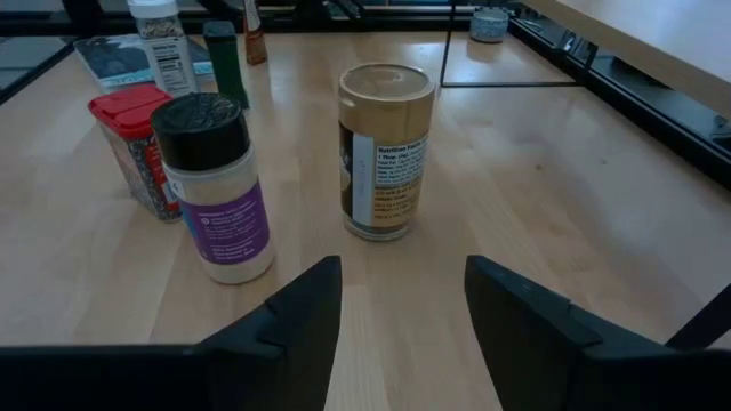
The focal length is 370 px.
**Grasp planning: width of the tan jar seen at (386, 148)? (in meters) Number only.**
0.055

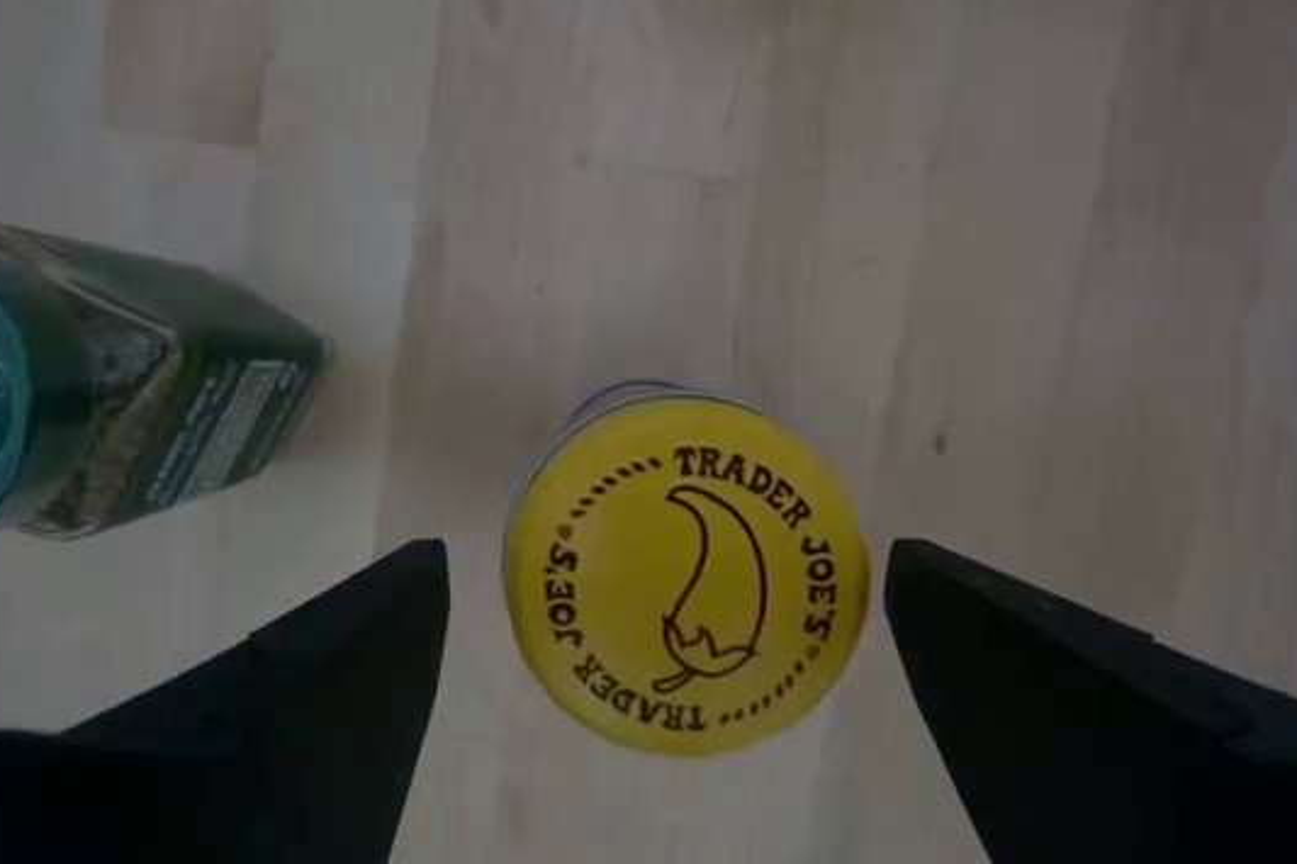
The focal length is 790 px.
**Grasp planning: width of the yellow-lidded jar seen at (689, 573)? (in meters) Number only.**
0.048

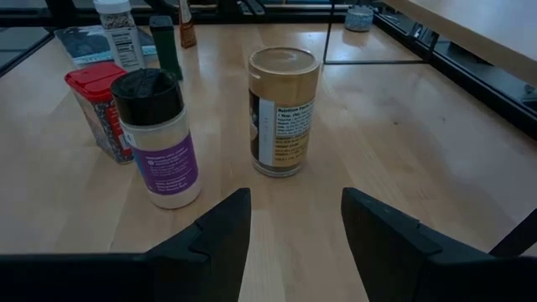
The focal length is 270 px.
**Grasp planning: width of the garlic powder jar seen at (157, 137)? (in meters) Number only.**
0.044

